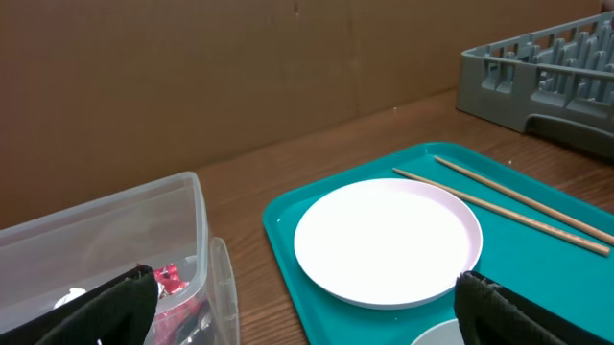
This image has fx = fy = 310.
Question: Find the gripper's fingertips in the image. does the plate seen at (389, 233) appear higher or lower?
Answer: higher

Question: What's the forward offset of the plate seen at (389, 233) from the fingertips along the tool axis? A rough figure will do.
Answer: 21 centimeters

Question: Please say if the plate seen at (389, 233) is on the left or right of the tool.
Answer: right

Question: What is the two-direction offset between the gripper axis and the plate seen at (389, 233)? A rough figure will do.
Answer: right: 9 centimeters, then down: 14 centimeters

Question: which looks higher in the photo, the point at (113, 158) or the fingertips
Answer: the point at (113, 158)

